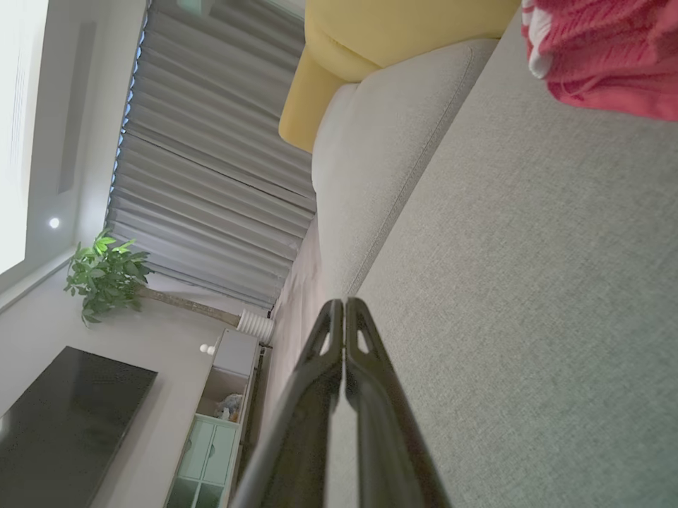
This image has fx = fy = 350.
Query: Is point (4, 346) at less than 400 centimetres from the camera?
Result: yes
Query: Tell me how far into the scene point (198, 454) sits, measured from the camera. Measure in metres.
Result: 2.084
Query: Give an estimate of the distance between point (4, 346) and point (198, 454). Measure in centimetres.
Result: 179.9
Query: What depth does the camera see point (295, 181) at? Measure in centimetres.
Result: 376.3
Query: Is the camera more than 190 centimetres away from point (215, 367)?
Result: yes
